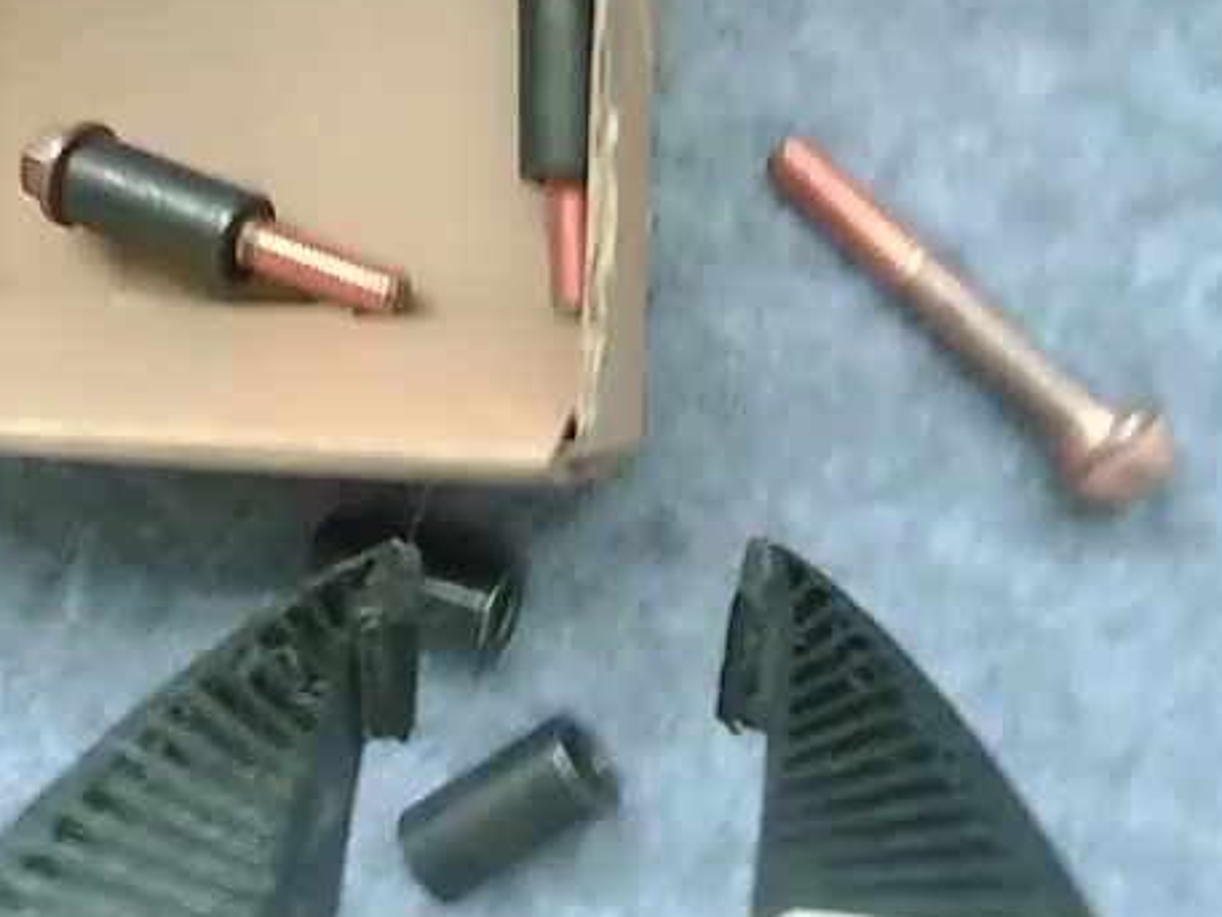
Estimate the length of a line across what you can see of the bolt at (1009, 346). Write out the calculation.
Real size ≈ 7.1 cm
Opposite edges: (804, 141), (1150, 487)
Size in the image = sqrt((1150 - 804)^2 + (487 - 141)^2) = 489 px
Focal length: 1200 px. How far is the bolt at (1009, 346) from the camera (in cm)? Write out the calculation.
Depth = focal length * real size / size in the image = 1200 * 7.1 / 489 = 17.4 cm
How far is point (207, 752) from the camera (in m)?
0.09
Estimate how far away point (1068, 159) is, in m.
0.18
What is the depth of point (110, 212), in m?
0.21
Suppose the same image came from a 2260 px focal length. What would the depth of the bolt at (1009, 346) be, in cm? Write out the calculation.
Depth = focal length * real size / size in the image = 2260 * 7.1 / 489 = 32.8 cm
